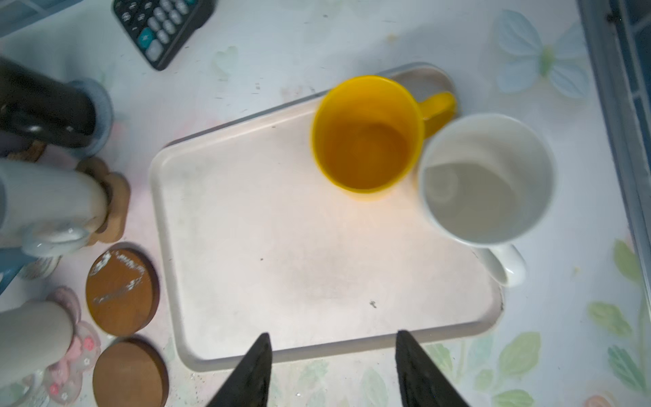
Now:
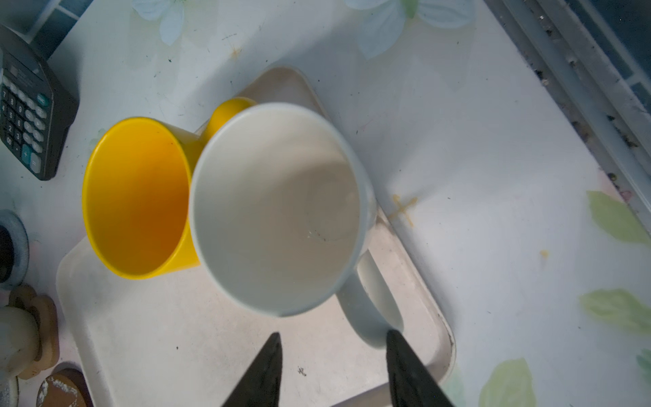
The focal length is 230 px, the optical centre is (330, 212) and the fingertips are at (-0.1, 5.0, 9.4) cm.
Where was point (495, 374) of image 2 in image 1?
[518, 338]
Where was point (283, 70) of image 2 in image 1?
[436, 73]
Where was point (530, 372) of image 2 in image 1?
[541, 342]
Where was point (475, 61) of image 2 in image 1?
[576, 128]
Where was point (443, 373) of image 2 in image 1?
[486, 329]
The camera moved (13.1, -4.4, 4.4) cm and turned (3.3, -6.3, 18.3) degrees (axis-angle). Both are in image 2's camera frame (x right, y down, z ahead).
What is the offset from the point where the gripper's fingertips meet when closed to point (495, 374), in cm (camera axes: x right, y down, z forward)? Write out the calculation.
Same point in image 1: (518, 338)
Lens distortion: small
Corrected for the turn = (518, 338) rotated by (-3.3, 6.3, -18.3) degrees = (609, 291)
Shift in x = 609 - 495 = 114 px
Pixels from centre = 609 - 330 = 279 px
Depth = (focal length * move right - pixels from centre * move ahead) / shift = (230 * 13.1 - 279 * 4.4) / 114 = (3013 - 1227.6) / 114 = 1785.4 / 114 = 15.7 cm
Right of the camera: about 11.4 cm
Down from the camera: about 10.4 cm
Offset = (right, down, depth) - fingertips = (11.4, 10.4, 15.7) - (-0.1, 5.0, 9.4) = (11.5, 5.4, 6.3) cm
Would the fingertips close on that exact spot? no
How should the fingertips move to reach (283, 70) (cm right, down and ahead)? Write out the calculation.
Same point in image 1: (436, 73)
Lens distortion: small
Corrected for the turn = (436, 73) rotated by (-3.3, 6.3, -18.3) degrees = (415, 54)
Shift in x = 415 - 283 = 132 px
Pixels from centre = 415 - 330 = 85 px
Depth = (focal length * move right - pixels from centre * move ahead) / shift = (230 * 13.1 - 85 * 4.4) / 132 = (3013 - 374) / 132 = 2639 / 132 = 20.0 cm
Right of the camera: about -4.1 cm
Down from the camera: about -11.6 cm
Offset = (right, down, depth) - fingertips = (-4.1, -11.6, 20.0) - (-0.1, 5.0, 9.4) = (-4.0, -16.6, 10.6) cm
Would the fingertips close on that exact spot? no
